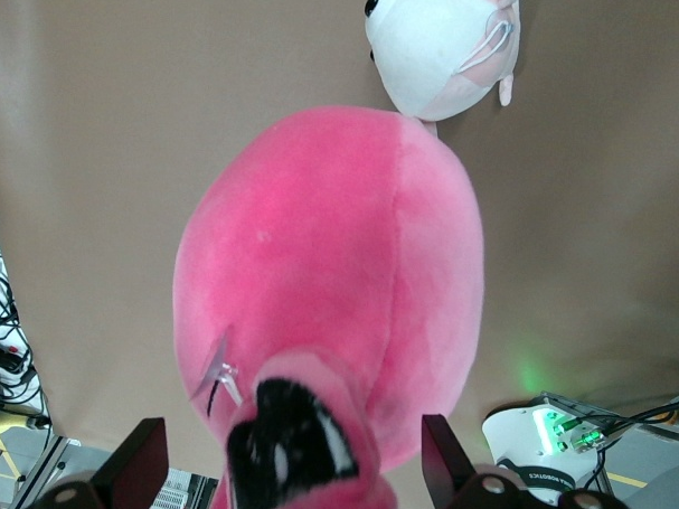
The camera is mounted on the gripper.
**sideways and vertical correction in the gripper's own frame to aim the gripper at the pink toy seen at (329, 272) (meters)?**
right 0.013; up 0.056

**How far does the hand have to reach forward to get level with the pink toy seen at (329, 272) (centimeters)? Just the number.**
1.5

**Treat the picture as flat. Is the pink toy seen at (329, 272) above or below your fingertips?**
above

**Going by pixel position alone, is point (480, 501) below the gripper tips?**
yes

